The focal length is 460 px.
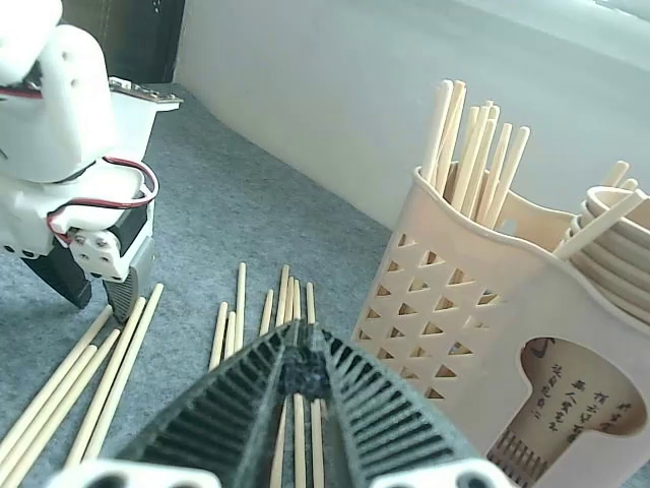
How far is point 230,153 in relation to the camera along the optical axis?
1.879ft

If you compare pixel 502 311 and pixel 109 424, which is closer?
pixel 502 311

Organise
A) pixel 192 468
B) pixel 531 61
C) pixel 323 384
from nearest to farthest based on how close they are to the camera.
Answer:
pixel 192 468 → pixel 323 384 → pixel 531 61

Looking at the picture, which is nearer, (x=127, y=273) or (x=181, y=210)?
(x=127, y=273)

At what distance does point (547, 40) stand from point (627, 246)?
316mm

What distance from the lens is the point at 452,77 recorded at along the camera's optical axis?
1.522 feet

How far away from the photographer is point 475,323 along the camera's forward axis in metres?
0.203

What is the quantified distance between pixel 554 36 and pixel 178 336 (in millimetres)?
391

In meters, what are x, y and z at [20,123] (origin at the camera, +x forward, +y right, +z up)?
(0.179, -0.123, 0.047)

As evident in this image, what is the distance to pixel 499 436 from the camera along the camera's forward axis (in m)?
0.210

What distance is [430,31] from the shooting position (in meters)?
0.467

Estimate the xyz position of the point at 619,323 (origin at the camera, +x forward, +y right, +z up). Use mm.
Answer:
(166, 102, -29)

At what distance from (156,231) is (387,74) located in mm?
296

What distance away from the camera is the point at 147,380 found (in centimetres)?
25.7

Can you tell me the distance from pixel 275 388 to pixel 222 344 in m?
0.208

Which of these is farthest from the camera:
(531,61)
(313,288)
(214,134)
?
(214,134)

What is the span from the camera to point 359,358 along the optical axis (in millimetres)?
111

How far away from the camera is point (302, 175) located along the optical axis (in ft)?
1.921

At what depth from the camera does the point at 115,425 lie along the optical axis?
22.9cm

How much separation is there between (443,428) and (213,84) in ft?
2.163

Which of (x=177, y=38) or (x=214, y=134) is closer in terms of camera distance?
(x=214, y=134)

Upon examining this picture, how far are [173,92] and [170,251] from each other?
405 millimetres

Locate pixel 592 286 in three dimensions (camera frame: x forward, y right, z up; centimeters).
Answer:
(17.0, 9.5, -1.5)
